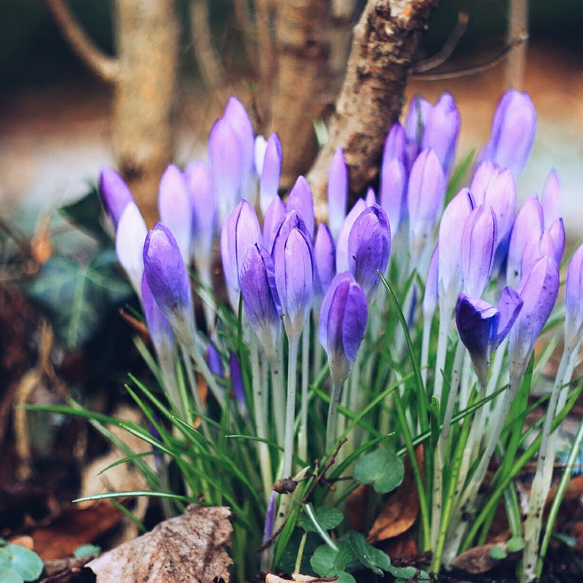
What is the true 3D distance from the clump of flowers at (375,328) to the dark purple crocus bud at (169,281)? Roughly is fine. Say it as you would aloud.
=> three inches
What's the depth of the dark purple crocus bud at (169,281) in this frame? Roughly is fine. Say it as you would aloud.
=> twelve inches
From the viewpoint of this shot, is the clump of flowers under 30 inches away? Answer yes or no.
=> yes
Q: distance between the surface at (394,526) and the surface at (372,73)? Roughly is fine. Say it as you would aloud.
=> five inches
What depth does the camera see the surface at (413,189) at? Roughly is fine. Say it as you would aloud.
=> thirteen inches
